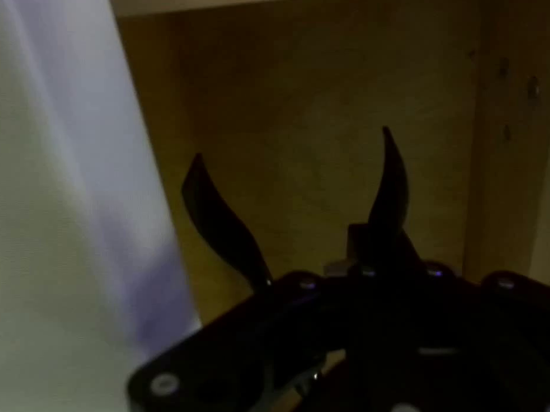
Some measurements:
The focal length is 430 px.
Question: Does the camera see the spot at pixel (x=17, y=365) from a shorter distance than the open drawer at (x=310, y=128)?
Answer: yes

Question: am i right that the spot at pixel (x=151, y=101) is further from camera than the spot at pixel (x=40, y=98)
Answer: yes

Question: Who's farther from the camera here, the spot at pixel (x=220, y=189) or the spot at pixel (x=185, y=17)?
Answer: the spot at pixel (x=220, y=189)

